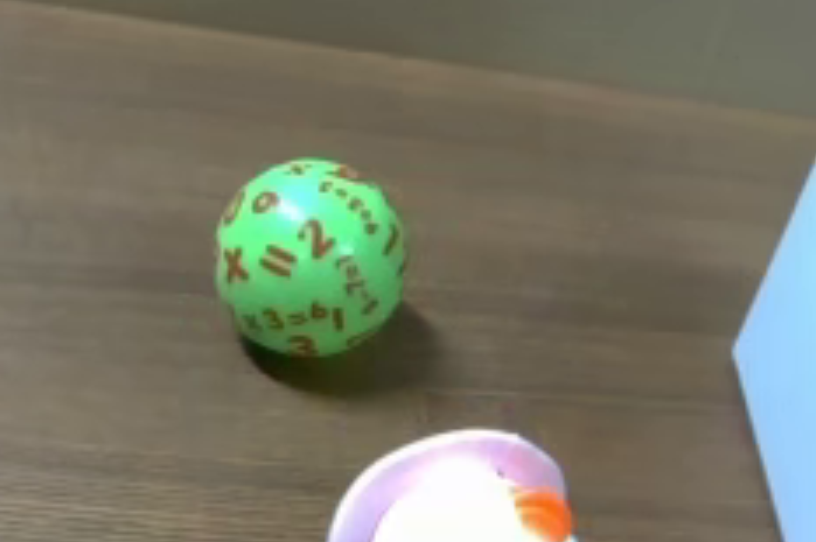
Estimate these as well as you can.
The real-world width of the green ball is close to 6.0 centimeters.
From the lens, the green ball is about 35.2 centimeters away.
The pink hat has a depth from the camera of 29.5 centimeters.
